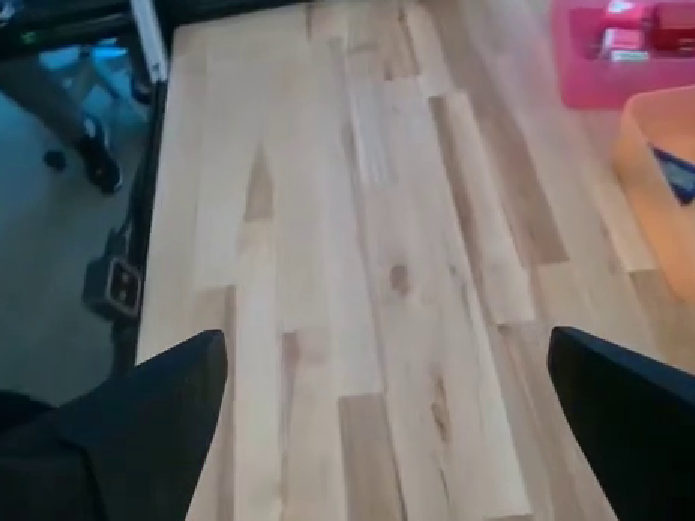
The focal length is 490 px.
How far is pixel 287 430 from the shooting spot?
0.395 metres

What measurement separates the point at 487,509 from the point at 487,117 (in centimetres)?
38.5

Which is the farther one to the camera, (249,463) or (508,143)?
(508,143)

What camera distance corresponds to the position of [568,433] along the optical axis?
0.366 metres

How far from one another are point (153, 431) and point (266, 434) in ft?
1.133

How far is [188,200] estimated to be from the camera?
52.7cm

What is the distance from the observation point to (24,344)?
1.435 metres

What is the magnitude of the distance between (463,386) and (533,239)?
156 millimetres

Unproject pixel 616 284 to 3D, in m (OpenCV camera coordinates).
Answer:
(0.234, 0.021, 0.417)

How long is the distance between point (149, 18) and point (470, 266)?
507 mm

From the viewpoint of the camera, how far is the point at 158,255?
0.496 meters

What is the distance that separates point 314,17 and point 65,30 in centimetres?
36.4

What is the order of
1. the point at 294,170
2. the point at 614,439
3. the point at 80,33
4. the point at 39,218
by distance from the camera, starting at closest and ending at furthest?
the point at 614,439, the point at 294,170, the point at 80,33, the point at 39,218

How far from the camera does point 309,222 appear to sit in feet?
1.613

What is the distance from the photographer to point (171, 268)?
0.487m

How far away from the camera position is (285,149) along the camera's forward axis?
1.783ft

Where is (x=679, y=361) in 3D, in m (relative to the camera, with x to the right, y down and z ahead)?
(0.264, 0.080, 0.379)

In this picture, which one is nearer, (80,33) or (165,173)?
(165,173)

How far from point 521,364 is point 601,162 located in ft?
0.752

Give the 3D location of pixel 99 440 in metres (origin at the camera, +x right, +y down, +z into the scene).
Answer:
(-0.031, 0.023, 0.060)

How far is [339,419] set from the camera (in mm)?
394

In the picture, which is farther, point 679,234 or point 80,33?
point 80,33

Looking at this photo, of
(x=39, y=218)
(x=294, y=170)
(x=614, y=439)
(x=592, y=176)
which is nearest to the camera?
(x=614, y=439)
